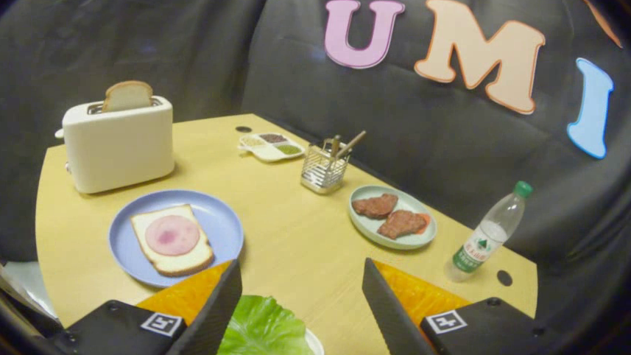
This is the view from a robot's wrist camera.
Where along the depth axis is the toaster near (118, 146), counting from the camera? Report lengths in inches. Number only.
12
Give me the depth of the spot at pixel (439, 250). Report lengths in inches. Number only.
17
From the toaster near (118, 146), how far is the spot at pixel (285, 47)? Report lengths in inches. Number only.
29
